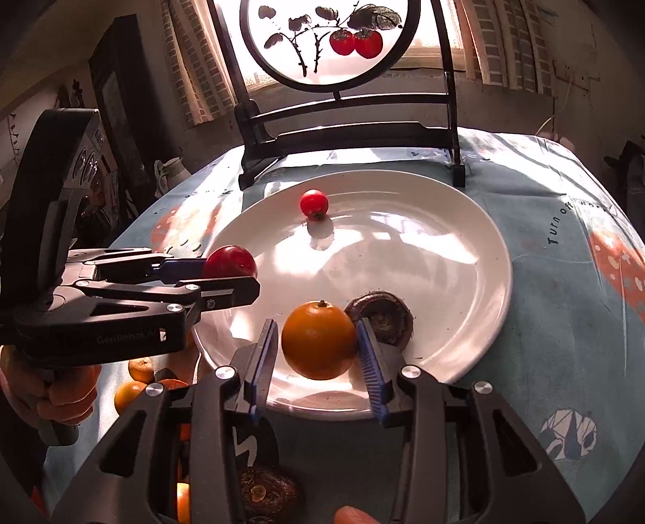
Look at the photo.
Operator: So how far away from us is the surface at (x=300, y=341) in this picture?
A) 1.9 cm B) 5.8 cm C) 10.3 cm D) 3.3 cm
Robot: C
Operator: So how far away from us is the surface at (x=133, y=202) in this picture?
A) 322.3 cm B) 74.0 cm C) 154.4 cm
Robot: C
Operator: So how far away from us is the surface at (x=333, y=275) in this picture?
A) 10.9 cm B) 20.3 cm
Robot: B
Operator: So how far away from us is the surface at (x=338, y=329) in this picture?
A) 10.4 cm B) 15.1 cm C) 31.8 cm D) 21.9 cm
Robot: A
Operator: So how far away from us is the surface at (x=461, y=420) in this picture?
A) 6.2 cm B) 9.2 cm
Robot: A
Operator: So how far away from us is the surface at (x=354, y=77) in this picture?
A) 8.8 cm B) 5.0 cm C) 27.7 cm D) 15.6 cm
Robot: C
